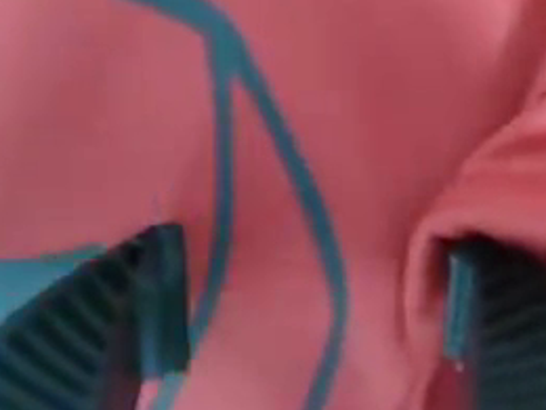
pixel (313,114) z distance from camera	112mm.
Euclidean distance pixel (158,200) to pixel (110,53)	20mm.
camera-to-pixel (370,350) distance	126mm.
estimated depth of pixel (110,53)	107mm.
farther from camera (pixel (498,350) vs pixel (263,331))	Pixel (263,331).
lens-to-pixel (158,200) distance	117mm.
